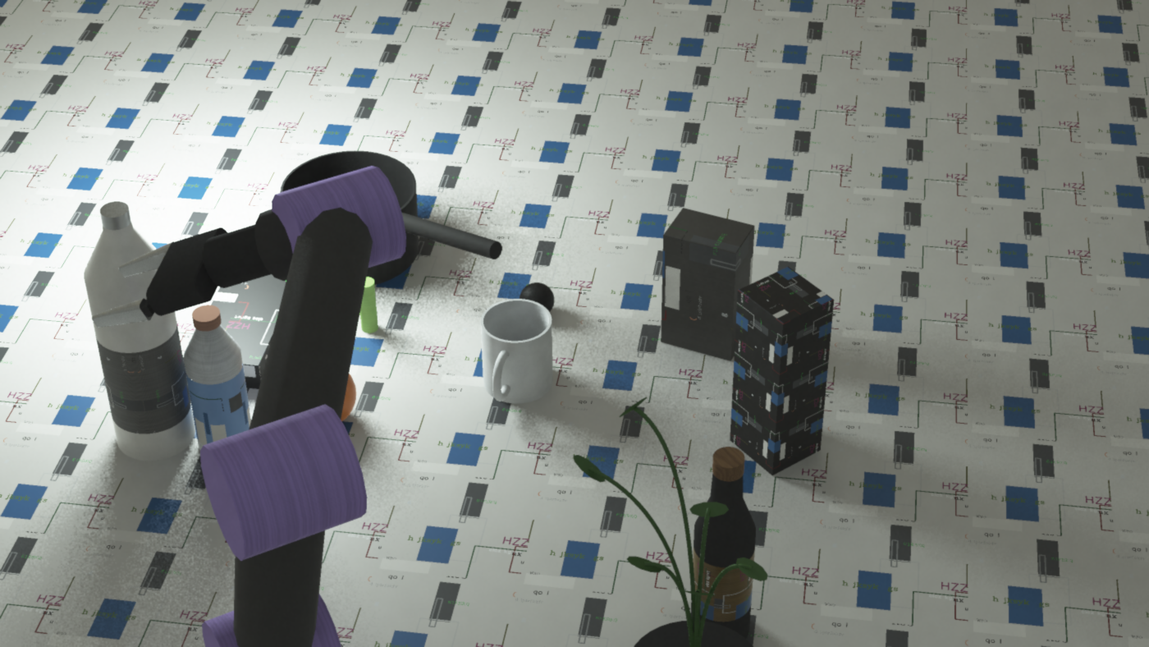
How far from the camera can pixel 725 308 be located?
2286 millimetres

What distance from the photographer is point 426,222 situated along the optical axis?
2378 millimetres

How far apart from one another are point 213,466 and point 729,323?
96.7cm

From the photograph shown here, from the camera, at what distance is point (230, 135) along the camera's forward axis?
2731 millimetres

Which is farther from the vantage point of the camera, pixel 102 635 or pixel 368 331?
pixel 368 331

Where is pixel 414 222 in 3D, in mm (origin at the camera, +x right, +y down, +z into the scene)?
(-193, -122, 2387)

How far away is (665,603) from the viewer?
202.3 centimetres

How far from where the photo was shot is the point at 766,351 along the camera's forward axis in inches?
82.16

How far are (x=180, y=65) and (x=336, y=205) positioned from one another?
1177 mm

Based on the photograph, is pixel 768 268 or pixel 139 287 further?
pixel 768 268

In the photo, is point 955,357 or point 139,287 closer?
point 139,287

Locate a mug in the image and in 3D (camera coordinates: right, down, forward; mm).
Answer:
[517, 351], at (-64, 31, 2226)

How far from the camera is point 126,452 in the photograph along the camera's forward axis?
220.6cm

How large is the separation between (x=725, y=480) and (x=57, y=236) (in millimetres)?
1096

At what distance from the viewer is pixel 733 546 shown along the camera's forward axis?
188.6 cm

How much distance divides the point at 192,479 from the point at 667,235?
60.2 centimetres

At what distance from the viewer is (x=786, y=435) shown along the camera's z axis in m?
2.149

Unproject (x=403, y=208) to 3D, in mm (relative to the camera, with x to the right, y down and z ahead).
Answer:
(-210, -142, 2421)
